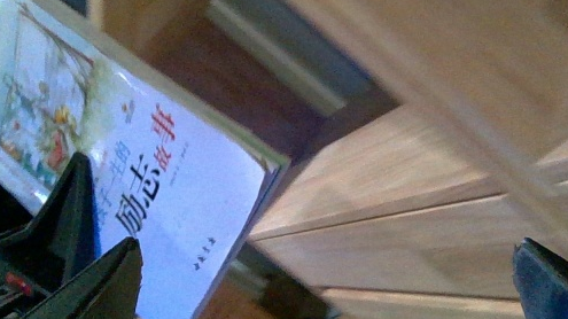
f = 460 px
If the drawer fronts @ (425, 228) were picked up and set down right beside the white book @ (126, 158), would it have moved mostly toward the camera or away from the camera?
Toward the camera
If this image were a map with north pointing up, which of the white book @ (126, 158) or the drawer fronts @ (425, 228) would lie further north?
The white book
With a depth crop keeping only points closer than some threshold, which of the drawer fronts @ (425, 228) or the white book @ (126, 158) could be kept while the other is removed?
The white book
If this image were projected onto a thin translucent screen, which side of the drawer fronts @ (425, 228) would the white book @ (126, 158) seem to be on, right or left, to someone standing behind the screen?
Right
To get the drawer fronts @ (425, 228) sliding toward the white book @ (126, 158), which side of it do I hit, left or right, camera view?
Right
